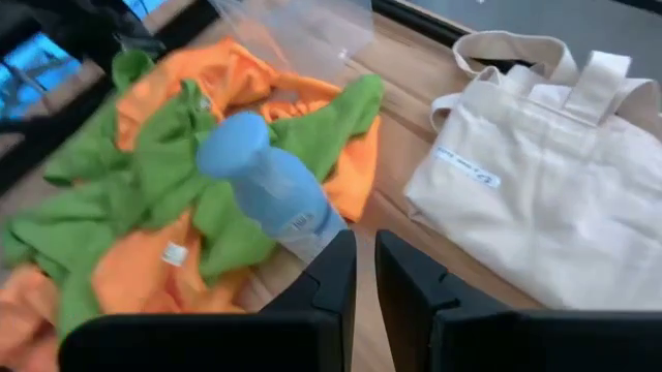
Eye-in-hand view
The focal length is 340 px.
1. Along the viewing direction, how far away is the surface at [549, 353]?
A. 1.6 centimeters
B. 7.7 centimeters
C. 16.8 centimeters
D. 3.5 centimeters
D. 3.5 centimeters
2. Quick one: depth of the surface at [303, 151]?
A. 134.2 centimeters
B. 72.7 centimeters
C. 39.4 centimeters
C. 39.4 centimeters
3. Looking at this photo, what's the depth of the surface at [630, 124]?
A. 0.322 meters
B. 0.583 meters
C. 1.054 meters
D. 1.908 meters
A. 0.322 meters
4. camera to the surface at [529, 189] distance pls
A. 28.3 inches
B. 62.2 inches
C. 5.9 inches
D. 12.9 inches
D. 12.9 inches
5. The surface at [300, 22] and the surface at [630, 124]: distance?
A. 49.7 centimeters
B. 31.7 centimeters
A. 49.7 centimeters
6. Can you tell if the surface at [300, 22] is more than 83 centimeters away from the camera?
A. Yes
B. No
B. No
